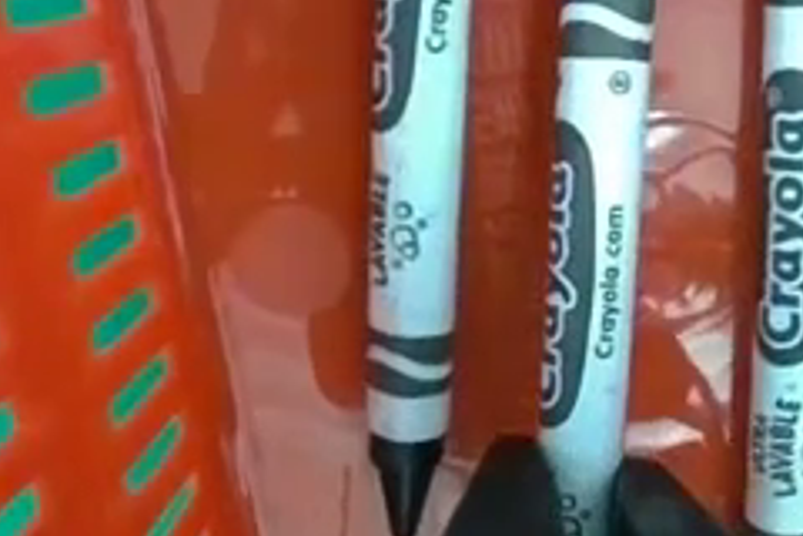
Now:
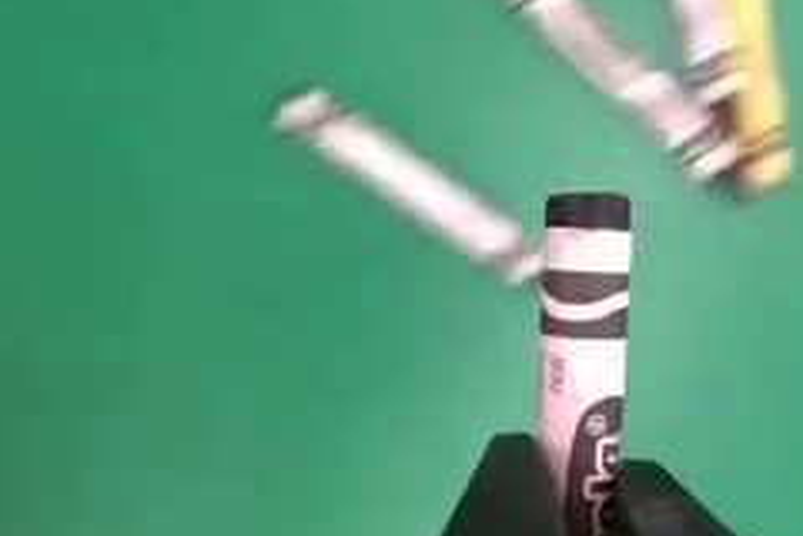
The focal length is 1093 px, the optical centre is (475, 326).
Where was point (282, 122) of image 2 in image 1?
out of view
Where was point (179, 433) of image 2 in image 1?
out of view
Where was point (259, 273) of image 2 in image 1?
out of view
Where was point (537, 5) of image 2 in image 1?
out of view
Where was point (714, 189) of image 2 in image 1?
out of view
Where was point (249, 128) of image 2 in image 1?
out of view
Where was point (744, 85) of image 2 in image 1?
out of view
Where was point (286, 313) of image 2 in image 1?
out of view
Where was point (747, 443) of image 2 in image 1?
out of view
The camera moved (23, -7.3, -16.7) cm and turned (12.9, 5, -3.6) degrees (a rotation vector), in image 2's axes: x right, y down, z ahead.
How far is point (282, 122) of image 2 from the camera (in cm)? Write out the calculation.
In image 1: out of view, so can't triangulate
Estimated depth ≈ 27.9 cm
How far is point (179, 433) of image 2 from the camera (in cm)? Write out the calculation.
In image 1: out of view, so can't triangulate
Estimated depth ≈ 28.0 cm
